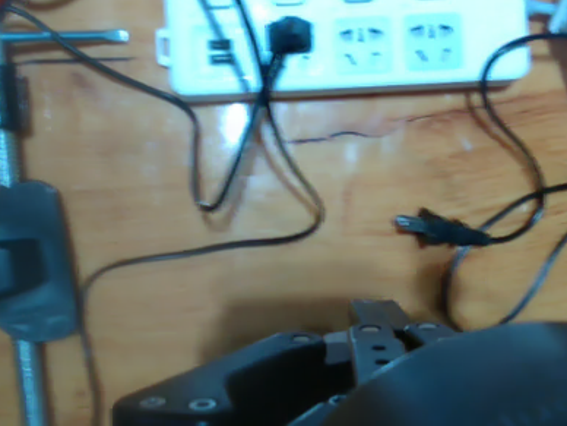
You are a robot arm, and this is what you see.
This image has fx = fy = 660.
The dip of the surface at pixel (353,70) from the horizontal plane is 5°.
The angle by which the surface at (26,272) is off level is 32°.
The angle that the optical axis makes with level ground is 86°.
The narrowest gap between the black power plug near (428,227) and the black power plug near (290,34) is 4.5 inches.
